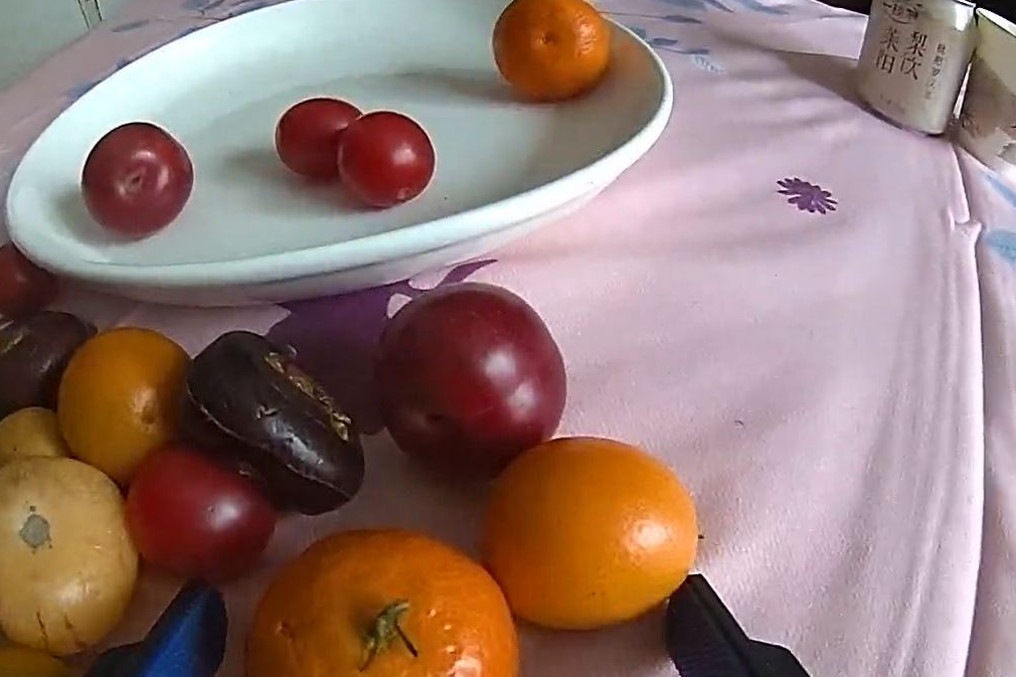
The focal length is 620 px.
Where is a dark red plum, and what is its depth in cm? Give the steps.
Pixel: (471, 376)
Endpoints: (387, 429), (546, 327)
Size in pixels = √((546 - 387)² + (429 - 327)²) = 189 px
True size ≈ 3.8 cm
Depth = focal length × true size / size in pixels = 620 × 3.8 / 189 = 12.5 cm
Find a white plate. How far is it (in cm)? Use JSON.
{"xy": [204, 276], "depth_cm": 12.8}
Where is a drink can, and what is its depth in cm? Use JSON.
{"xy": [913, 49], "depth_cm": 21.2}
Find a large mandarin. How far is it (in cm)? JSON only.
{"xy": [382, 658], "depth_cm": 8.3}
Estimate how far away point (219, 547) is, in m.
0.112
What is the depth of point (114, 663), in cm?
8.0
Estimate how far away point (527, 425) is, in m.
0.118
